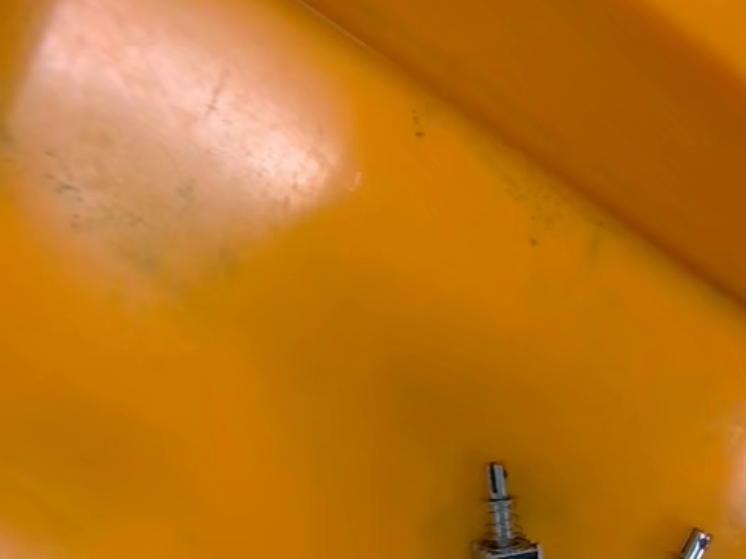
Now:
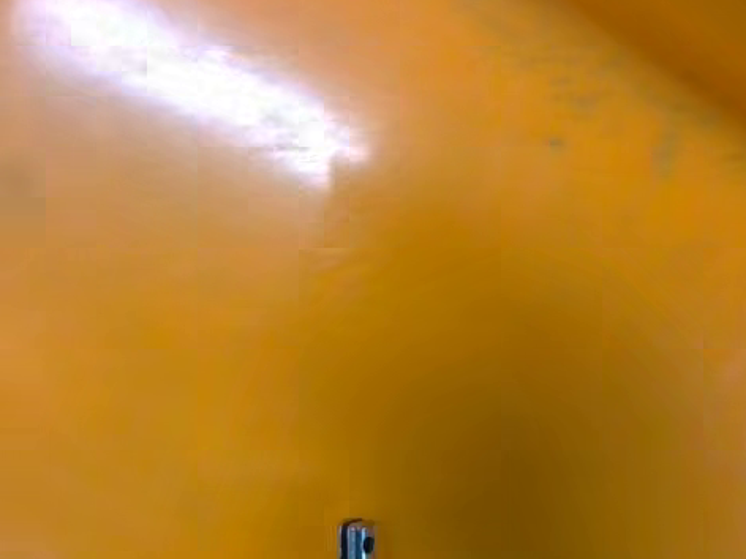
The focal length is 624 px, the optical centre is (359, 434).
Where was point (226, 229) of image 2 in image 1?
[344, 286]
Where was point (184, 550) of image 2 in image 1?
[306, 479]
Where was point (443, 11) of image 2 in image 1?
[472, 168]
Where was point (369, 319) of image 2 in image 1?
[424, 340]
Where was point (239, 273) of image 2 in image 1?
[350, 312]
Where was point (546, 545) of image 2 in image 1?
[524, 475]
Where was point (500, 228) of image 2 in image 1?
[501, 289]
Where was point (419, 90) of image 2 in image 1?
[458, 211]
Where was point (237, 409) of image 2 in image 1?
[345, 392]
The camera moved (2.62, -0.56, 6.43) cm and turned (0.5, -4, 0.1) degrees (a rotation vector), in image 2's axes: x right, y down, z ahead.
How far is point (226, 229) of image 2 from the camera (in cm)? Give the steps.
In image 1: (344, 286)
Lens distortion: small
With the camera's turn undone = (344, 286) rotated by (-0.5, 4, -0.1) degrees = (387, 292)
Parallax in x = 387 - 226 = 161 px
Pixels from centre = 387 - 359 = 28 px
Depth = (focal length * move right - pixels from centre * move ahead) / parallax = (624 * 2.62 - 28 * 6.43) / 161 = (1634.88 - 180.04) / 161 = 1454.84 / 161 = 9.0 cm
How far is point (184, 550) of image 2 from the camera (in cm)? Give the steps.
In image 1: (306, 479)
Lens distortion: small
With the camera's turn undone = (306, 479) rotated by (-0.5, 4, -0.1) degrees = (350, 484)
Parallax in x = 350 - 184 = 166 px
Pixels from centre = 350 - 359 = -9 px
Depth = (focal length * move right - pixels from centre * move ahead) / parallax = (624 * 2.62 - (-9) * 6.43) / 166 = (1634.88 - (-57.87)) / 166 = 1692.75 / 166 = 10.2 cm
